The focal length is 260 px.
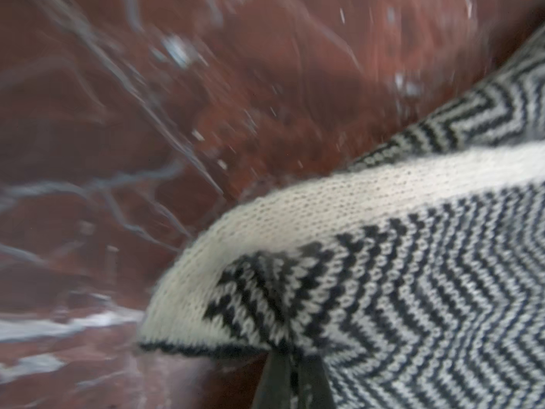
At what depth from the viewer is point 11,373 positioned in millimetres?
118

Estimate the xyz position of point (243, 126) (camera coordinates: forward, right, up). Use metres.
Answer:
(0.121, -0.013, 0.034)

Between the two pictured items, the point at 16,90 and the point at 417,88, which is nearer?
the point at 16,90

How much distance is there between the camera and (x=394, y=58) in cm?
13.1

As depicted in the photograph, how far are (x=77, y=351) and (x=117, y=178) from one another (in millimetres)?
73

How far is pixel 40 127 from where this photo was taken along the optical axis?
0.108 metres

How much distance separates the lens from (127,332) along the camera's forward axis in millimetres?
124

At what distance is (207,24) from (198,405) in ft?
0.550

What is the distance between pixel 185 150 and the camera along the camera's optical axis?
0.387 feet

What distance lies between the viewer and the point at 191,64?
0.114 meters

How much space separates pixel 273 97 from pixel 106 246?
0.095 meters

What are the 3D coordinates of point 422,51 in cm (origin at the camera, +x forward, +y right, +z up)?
(13.3, 8.2, 7.8)

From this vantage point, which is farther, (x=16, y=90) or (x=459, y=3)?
(x=459, y=3)

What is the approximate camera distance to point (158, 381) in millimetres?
130

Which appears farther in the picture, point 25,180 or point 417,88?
point 417,88

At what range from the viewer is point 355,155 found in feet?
0.437

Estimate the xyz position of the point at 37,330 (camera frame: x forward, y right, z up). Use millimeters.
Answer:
(117, -96, -49)

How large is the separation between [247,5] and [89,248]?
119 millimetres

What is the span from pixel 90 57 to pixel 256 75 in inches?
2.53

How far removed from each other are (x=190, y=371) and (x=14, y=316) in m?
0.074

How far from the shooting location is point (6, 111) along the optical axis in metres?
0.105
